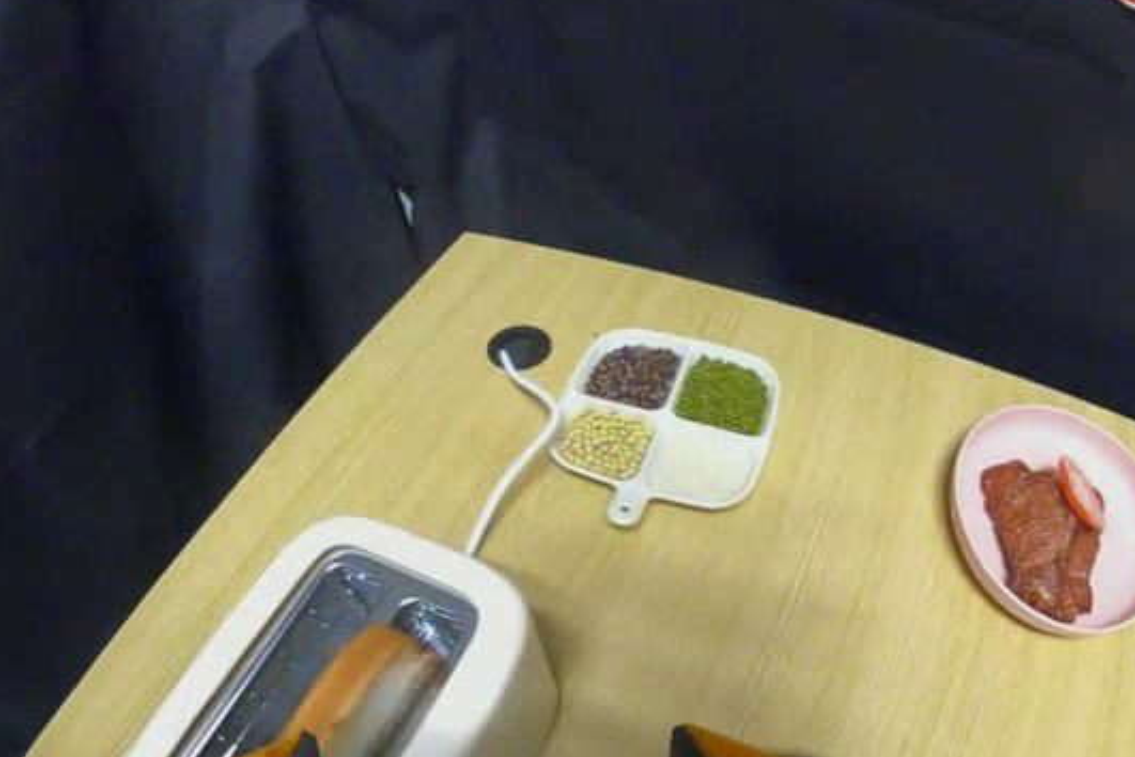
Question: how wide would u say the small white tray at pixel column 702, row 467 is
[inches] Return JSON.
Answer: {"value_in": 6.2}

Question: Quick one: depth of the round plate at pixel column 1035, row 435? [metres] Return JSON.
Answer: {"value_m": 0.437}

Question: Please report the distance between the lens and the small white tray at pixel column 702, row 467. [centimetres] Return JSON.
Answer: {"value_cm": 47.4}

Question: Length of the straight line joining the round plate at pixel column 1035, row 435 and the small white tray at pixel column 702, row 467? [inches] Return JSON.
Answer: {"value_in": 11.5}

